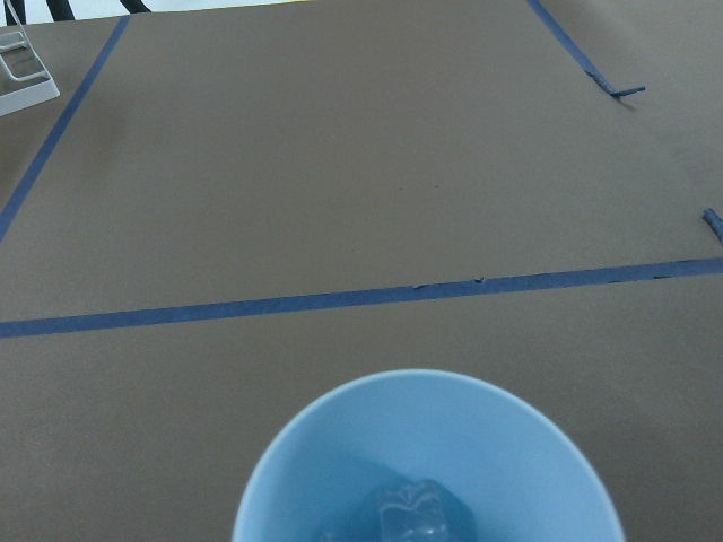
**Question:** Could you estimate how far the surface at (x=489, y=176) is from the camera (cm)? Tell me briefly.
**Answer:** The surface at (x=489, y=176) is at a depth of 31.9 cm.

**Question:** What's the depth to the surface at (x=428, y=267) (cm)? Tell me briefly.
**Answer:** The surface at (x=428, y=267) has a depth from the camera of 27.0 cm.

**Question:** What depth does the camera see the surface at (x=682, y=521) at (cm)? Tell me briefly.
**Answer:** Measured from the camera, the surface at (x=682, y=521) is 18.2 cm away.

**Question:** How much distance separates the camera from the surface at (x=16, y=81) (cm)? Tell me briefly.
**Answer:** The surface at (x=16, y=81) has a depth from the camera of 43.0 cm.

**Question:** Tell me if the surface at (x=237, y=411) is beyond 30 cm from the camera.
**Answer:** no

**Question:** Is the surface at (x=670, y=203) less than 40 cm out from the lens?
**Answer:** yes

